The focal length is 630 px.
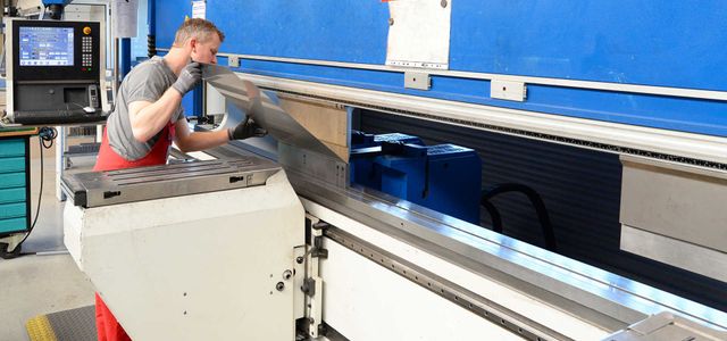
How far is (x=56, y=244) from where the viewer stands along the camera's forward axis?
4.58m

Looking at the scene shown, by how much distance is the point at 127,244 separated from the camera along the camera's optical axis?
173 centimetres

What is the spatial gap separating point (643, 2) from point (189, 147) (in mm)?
1995

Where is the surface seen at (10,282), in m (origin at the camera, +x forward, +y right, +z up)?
(3.90, -2.18, -0.69)

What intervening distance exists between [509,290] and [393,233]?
442mm

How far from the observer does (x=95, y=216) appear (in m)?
1.70

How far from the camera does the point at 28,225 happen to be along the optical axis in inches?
164

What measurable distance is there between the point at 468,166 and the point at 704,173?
4.56 feet

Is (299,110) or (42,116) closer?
(299,110)

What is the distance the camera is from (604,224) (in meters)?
3.78

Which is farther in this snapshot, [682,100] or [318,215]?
[318,215]

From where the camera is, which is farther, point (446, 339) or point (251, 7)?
point (251, 7)

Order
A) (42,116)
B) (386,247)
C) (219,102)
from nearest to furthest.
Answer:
1. (386,247)
2. (219,102)
3. (42,116)

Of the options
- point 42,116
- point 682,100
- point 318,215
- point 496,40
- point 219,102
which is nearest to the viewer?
point 682,100

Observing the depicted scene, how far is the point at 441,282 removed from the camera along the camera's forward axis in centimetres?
154

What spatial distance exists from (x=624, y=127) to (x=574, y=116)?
108 mm

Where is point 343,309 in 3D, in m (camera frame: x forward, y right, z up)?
(1.95, -0.06, -0.43)

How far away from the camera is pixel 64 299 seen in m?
3.69

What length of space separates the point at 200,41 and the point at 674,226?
176cm

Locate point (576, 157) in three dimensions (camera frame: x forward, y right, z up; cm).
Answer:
(386, 130, 8)

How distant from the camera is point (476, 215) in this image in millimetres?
2418

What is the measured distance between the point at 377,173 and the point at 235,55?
0.74 m

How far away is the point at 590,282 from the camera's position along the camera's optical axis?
1243 millimetres
